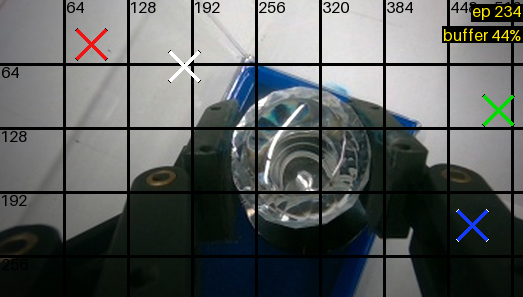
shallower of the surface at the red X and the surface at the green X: the surface at the green X
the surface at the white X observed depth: 17cm
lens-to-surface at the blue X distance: 6cm
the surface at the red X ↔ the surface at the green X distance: 22cm
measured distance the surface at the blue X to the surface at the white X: 15cm
